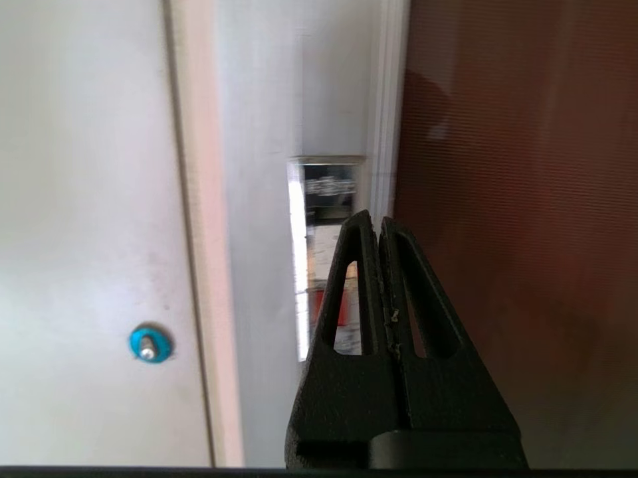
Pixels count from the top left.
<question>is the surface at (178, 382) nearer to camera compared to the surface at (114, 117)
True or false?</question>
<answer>False</answer>
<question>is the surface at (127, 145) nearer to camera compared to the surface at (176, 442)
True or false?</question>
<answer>True</answer>
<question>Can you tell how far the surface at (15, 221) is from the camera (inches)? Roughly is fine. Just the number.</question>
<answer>19</answer>
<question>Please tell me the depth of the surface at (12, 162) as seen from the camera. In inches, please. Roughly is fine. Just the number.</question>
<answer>18</answer>
